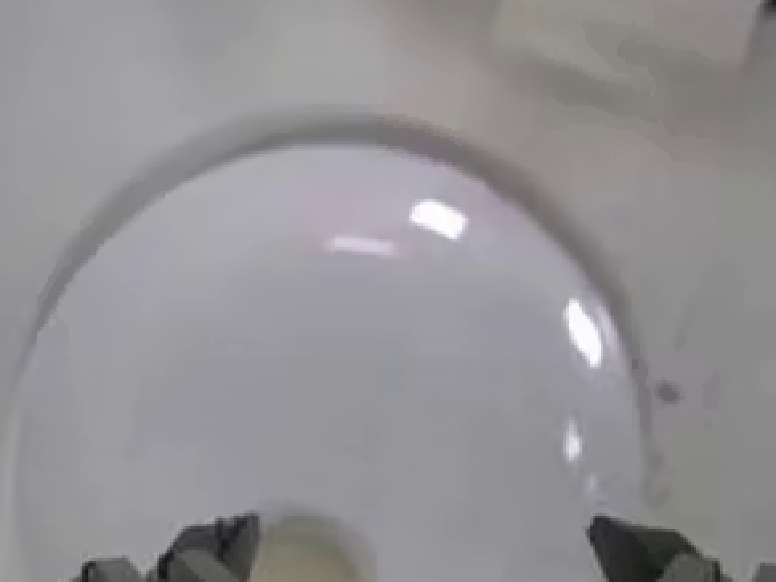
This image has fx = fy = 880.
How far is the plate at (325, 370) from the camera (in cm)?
43.9
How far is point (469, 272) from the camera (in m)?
0.457
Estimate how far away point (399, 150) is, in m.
0.460
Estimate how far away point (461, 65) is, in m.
0.468
